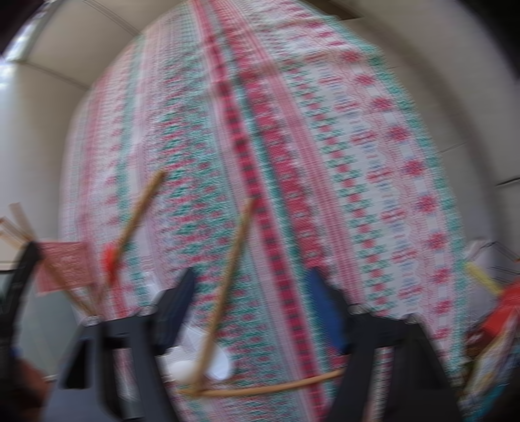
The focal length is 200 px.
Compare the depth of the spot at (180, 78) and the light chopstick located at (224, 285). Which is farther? That's the spot at (180, 78).
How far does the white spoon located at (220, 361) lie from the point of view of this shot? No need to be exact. Close to 153 mm.
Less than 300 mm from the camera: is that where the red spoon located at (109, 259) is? Yep.
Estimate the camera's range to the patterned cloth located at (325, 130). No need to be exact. Approximately 134 mm.
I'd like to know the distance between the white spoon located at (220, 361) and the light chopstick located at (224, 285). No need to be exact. Close to 82 mm.
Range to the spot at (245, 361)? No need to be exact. Approximately 150 mm.
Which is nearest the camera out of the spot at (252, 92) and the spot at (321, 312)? The spot at (321, 312) is nearer the lens.
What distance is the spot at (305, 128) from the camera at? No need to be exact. Roughly 140 mm.
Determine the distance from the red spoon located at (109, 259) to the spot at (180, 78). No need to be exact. ~250 mm
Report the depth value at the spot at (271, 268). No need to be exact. 145 mm or so.
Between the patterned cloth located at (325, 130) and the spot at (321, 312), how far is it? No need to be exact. 125 mm
